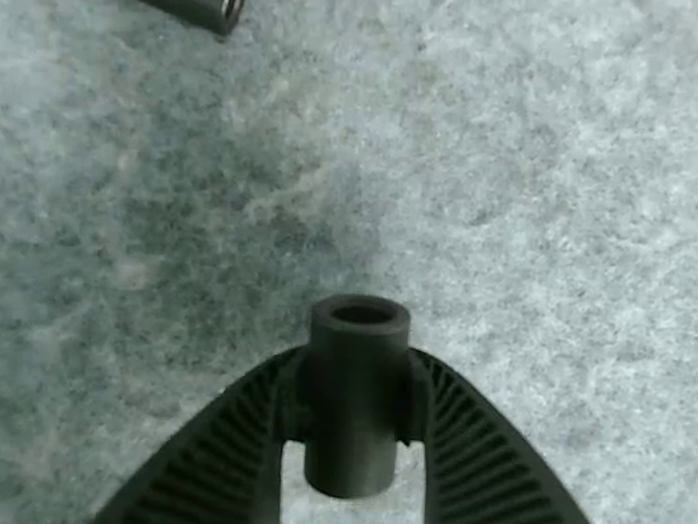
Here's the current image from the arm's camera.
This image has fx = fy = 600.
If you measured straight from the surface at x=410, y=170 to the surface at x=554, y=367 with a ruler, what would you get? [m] 0.067
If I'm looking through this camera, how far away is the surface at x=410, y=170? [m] 0.164
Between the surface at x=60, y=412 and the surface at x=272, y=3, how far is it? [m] 0.116
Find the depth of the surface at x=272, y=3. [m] 0.165
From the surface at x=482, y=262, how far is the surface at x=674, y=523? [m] 0.088
